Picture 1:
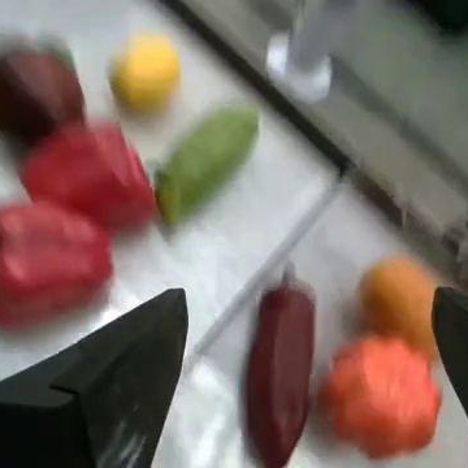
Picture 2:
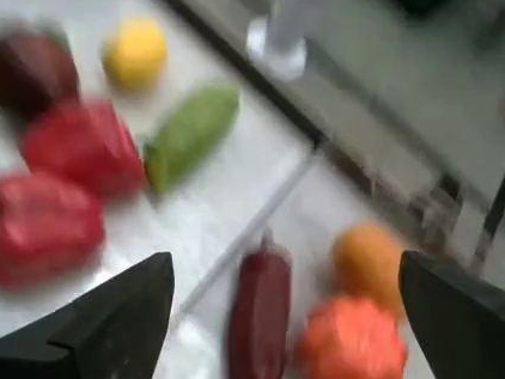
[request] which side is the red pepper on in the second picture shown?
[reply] left
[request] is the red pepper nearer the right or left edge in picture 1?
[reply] left
